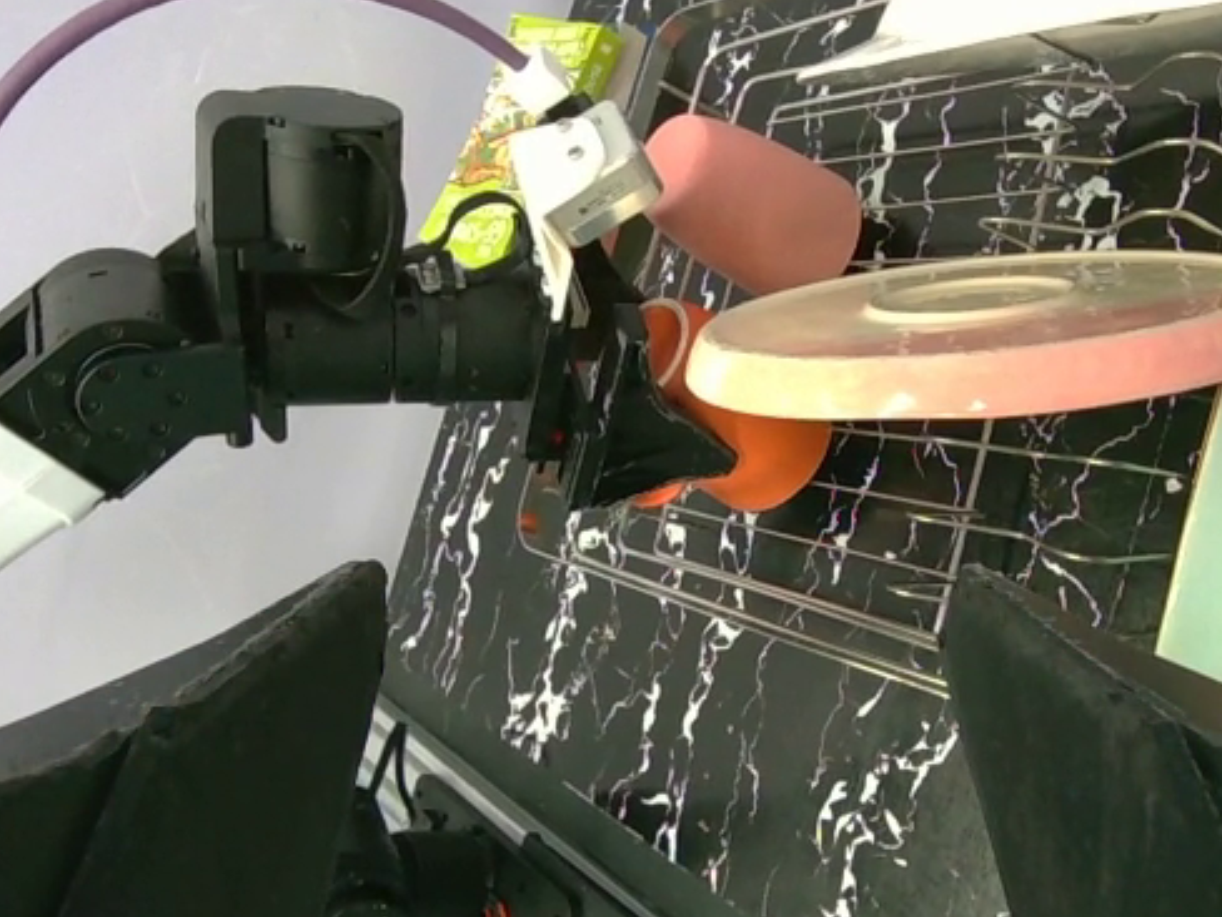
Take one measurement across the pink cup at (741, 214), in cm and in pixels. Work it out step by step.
Real span: about 7.0 cm
Opposite edges: (712, 269), (780, 143)
Apparent span = sqrt((780 - 712)^2 + (269 - 143)^2) = 143 px
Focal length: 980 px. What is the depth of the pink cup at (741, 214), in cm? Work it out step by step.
Depth = focal length * real span / apparent span = 980 * 7.0 / 143 = 48.0 cm
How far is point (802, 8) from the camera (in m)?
0.637
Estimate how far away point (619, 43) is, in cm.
71.5
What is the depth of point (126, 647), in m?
0.785
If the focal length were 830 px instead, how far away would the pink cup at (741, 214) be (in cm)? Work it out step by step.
Depth = focal length * real span / apparent span = 830 * 7.0 / 143 = 40.6 cm
